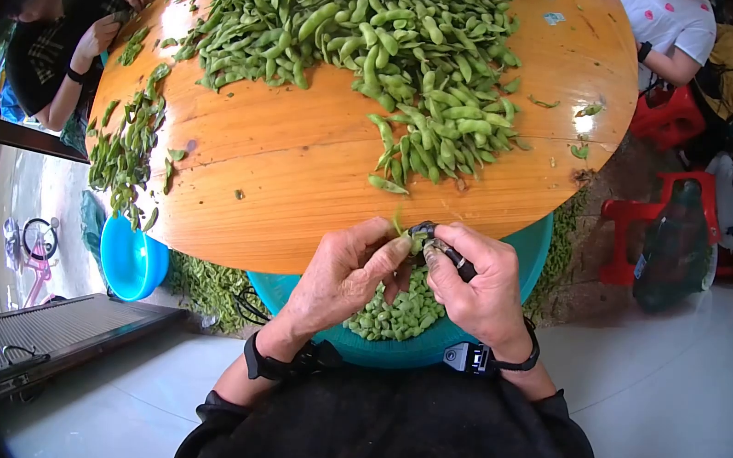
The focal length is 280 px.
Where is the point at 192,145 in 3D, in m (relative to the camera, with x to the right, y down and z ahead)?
(-0.226, -0.107, 0.302)

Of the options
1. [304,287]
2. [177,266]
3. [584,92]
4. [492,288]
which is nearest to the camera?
[492,288]

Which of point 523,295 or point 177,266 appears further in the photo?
point 177,266

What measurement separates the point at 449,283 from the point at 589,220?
1.261 m

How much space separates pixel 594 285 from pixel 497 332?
1287mm

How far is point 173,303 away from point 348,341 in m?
1.167

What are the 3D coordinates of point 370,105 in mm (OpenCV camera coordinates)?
(3, -135, 288)

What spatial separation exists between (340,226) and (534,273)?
250 mm

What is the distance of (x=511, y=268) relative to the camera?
19.4cm

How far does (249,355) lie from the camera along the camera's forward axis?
248 millimetres

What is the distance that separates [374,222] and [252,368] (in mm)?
189

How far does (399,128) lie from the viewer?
0.937 feet

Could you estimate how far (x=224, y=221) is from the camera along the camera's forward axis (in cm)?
29.7

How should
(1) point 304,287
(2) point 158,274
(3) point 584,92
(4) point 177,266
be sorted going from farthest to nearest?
1. (4) point 177,266
2. (2) point 158,274
3. (3) point 584,92
4. (1) point 304,287

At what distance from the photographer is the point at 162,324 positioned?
1.039 metres

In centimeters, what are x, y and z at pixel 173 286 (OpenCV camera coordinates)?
(-89.9, 26.5, 106.9)

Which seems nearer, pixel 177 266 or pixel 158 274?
pixel 158 274

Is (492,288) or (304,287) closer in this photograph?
(492,288)

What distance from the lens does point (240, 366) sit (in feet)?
0.882

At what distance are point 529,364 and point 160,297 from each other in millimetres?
1437

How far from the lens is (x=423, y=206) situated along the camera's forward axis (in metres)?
0.285

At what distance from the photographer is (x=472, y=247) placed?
0.210m

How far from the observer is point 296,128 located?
29.4 centimetres
